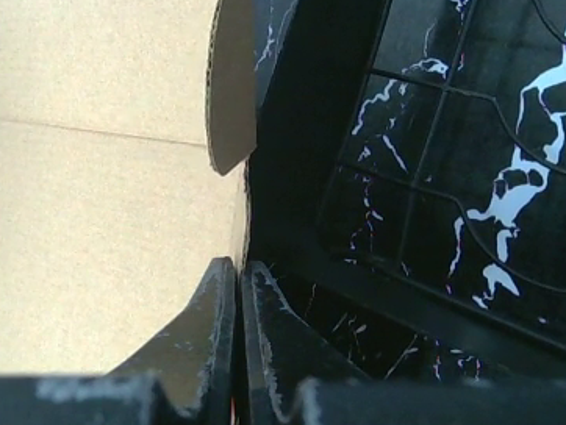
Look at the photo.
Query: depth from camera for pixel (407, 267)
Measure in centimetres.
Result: 23.5 cm
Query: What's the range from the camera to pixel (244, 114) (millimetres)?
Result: 177 mm
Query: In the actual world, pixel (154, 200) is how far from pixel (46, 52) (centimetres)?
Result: 7.8 cm
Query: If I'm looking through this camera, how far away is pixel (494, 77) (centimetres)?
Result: 22.6 cm
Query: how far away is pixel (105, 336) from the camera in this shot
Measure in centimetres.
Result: 21.6 cm
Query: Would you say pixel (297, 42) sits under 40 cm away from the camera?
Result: yes
